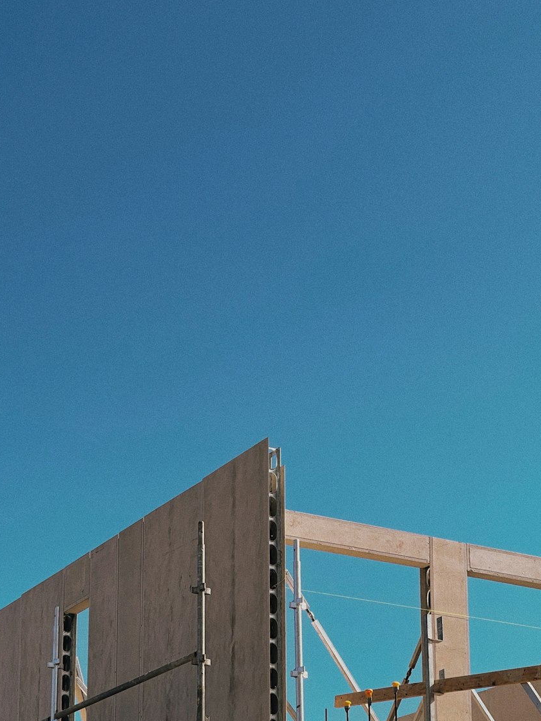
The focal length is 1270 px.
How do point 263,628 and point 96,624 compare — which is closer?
point 263,628

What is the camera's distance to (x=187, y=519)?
1332 cm

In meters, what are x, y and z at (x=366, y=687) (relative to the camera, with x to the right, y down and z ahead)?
(1.12, 3.81, 14.82)

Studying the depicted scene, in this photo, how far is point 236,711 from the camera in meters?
11.9

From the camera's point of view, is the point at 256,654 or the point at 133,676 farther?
the point at 133,676

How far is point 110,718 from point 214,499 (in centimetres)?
333

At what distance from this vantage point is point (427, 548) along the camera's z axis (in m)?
15.2

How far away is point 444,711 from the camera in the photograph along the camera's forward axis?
1484 cm

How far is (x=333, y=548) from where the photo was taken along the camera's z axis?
570 inches

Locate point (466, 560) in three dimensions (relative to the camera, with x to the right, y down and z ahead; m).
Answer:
(2.37, 2.42, 15.41)

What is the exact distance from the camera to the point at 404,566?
1543 cm

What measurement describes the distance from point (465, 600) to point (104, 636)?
4318 millimetres

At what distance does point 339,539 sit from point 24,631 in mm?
5160

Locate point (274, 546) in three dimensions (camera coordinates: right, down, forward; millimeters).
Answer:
(33, 1728, 11771)

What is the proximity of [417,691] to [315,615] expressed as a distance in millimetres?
1330

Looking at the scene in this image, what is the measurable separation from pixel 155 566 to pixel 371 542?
260 centimetres

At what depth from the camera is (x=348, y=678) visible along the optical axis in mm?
13882

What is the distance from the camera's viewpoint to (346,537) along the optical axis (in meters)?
14.6

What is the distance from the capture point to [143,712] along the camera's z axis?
536 inches

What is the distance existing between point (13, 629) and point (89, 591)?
2.75 m
